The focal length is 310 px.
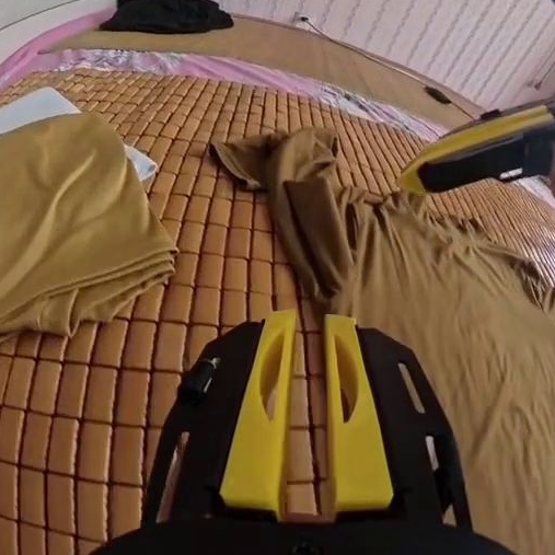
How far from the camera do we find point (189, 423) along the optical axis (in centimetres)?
7.4

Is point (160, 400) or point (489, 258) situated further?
point (489, 258)

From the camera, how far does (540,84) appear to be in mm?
1176

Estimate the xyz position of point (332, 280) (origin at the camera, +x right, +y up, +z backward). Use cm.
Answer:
(4.7, -0.2, -26.4)

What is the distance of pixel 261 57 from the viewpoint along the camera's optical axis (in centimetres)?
68.4

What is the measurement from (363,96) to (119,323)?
737 millimetres

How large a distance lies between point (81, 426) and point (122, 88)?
51.9 centimetres

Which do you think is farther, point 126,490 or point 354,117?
point 354,117

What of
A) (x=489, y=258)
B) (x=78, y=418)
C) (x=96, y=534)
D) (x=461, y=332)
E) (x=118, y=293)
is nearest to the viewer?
(x=96, y=534)

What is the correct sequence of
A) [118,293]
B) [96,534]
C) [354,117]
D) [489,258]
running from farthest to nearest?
[354,117], [489,258], [118,293], [96,534]

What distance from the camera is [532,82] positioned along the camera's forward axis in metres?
1.184

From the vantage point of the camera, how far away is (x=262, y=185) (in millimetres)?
329

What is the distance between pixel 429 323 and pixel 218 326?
202 mm

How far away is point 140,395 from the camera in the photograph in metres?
0.183

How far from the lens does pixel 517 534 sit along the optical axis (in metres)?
0.156

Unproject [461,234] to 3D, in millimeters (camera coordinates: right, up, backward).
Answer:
(269, 69, -403)

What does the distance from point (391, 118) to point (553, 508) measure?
0.756 meters

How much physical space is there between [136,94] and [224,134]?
19.6 cm

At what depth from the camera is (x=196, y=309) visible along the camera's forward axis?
0.232 m

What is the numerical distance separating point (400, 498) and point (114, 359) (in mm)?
198

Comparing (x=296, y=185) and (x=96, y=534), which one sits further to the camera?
(x=296, y=185)

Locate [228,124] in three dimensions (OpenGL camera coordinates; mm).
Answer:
(-74, 219, -415)

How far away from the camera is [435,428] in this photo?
67 millimetres
